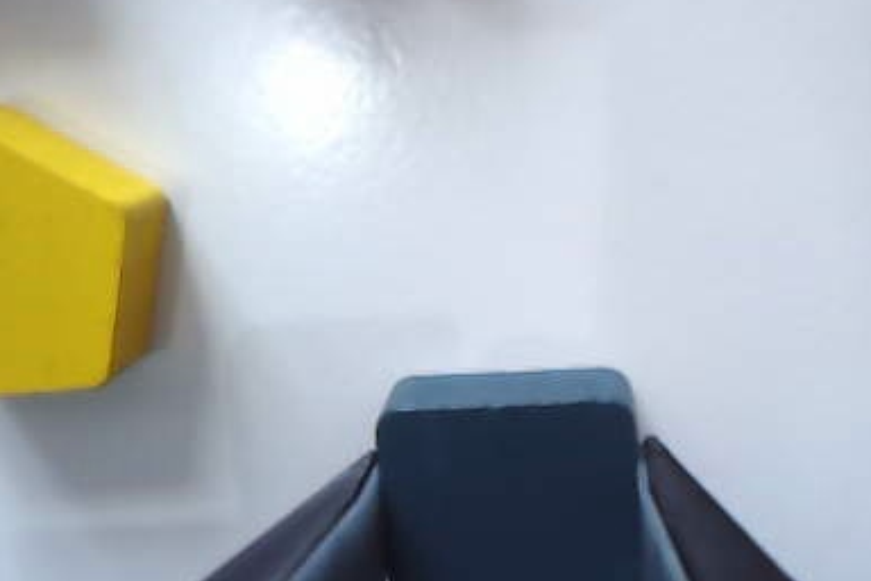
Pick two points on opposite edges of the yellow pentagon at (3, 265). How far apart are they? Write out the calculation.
Actual span: about 3.2 cm
Edges: (3, 107), (3, 396)
Span in pixels = 396 - 107 = 289 px
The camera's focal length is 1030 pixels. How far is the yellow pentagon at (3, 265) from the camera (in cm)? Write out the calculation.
Distance from the camera = focal length * actual span / span in pixels = 1030 * 3.2 / 289 = 11.4 cm
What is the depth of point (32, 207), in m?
0.110
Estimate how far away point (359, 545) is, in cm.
10.0
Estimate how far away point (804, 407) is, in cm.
12.7
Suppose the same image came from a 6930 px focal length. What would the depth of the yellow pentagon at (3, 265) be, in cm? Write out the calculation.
Distance from the camera = focal length * actual span / span in pixels = 6930 * 3.2 / 289 = 76.7 cm
